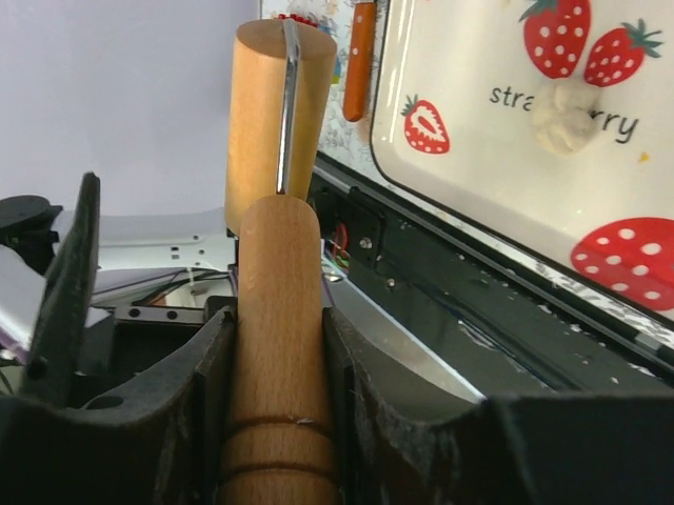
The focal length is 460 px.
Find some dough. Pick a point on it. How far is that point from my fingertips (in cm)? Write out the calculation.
Where the fingertips would meet: pixel (280, 313), depth ≈ 14.9 cm
Dough: pixel (566, 99), depth ≈ 28.7 cm
Ahead = object depth − fingertip depth = 28.7 − 14.9 = 13.8 cm
Right of the fingertips ≈ 18.1 cm
Down from the fingertips ≈ -11.9 cm
Total distance = √(ahead² + right² + down²) = √(13.8² + 18.1² + (-11.9)²) = 25.7 cm
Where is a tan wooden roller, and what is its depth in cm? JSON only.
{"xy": [258, 53], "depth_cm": 16.7}
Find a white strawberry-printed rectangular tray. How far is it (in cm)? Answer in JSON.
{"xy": [609, 207], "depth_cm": 30.5}
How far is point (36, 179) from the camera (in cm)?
68.6
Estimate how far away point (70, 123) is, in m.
0.67
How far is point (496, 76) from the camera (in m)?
0.35
